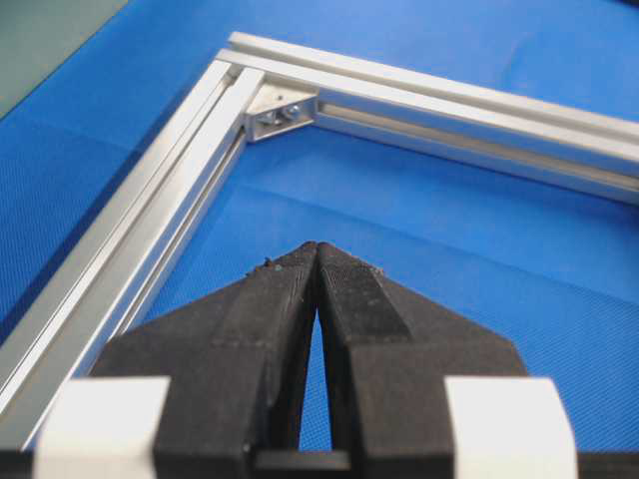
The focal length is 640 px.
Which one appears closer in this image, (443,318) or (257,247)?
(443,318)

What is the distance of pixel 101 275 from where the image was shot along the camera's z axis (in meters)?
0.25

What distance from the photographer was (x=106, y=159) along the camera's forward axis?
1.053 feet

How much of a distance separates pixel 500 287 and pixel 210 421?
238 millimetres

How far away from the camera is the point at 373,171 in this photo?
1.068 feet

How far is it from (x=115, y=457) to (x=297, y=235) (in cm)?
23.5

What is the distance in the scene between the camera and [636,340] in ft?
0.88

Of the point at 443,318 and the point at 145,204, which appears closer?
the point at 443,318

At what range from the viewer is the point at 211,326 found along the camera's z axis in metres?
0.08

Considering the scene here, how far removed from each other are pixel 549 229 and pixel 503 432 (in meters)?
0.26

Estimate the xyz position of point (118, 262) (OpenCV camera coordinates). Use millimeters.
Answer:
(-75, 11, 250)

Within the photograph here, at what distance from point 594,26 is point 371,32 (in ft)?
0.51

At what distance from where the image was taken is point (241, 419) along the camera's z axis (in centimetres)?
6.4

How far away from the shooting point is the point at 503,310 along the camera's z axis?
0.898ft

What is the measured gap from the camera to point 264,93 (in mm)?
329

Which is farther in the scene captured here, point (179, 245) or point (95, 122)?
point (95, 122)

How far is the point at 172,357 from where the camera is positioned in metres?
0.07

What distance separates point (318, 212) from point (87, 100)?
14.9 centimetres

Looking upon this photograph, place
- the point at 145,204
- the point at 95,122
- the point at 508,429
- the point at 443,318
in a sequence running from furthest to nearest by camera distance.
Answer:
the point at 95,122
the point at 145,204
the point at 443,318
the point at 508,429

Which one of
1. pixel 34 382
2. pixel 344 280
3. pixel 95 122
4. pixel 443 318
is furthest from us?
pixel 95 122

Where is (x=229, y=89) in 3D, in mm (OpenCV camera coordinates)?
(-40, -74, 323)

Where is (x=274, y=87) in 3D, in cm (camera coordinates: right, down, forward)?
(-1.8, -7.8, 33.3)

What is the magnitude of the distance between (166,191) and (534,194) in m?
0.18
